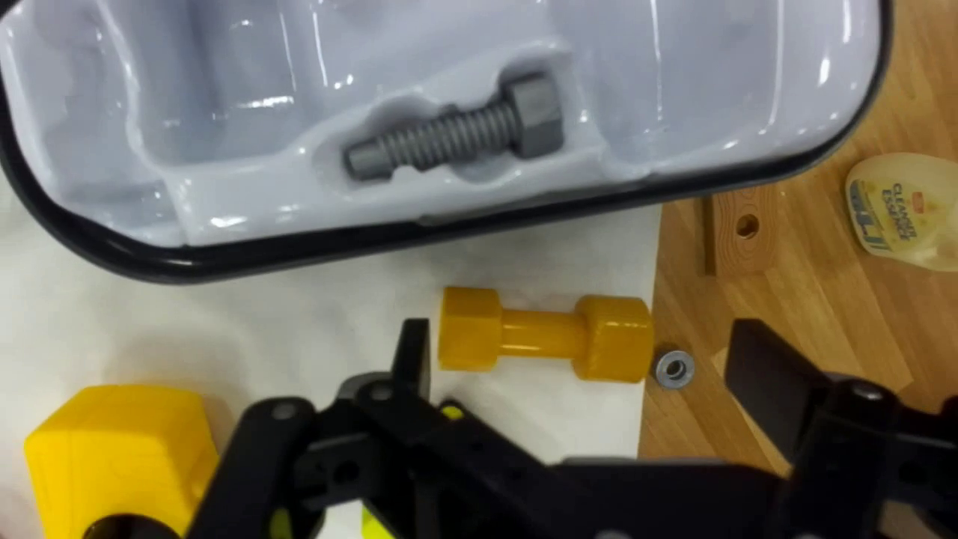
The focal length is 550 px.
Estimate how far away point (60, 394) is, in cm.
18.0
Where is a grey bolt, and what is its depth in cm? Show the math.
Position in the image: (456, 133)
Opposite edges: (347, 170), (561, 107)
Span in the image = sqrt((561 - 347)^2 + (170 - 107)^2) = 223 px
Physical span: about 5.4 cm
Depth = focal length * physical span / span in the image = 550 * 5.4 / 223 = 13.3 cm
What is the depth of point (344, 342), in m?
0.191
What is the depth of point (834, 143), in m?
0.154
